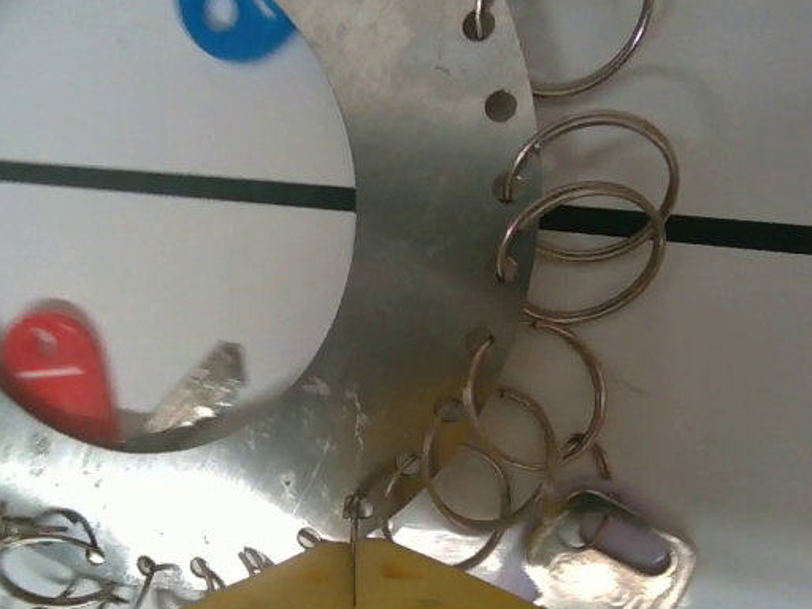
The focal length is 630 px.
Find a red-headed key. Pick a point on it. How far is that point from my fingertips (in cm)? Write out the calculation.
Where the fingertips would meet: at (354, 575), depth ≈ 9.3 cm
Red-headed key: at (49, 354), depth ≈ 12.2 cm
Ahead = object depth − fingertip depth = 12.2 − 9.3 = 2.9 cm
Right of the fingertips ≈ -5.9 cm
Down from the fingertips ≈ -3.2 cm
Distance = √(ahead² + right² + down²) = √(2.9² + (-5.9)² + (-3.2)²) = 7.3 cm
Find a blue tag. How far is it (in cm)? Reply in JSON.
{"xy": [262, 27], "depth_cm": 9.9}
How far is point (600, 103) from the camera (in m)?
0.091
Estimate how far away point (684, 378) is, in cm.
9.6
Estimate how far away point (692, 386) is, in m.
0.096
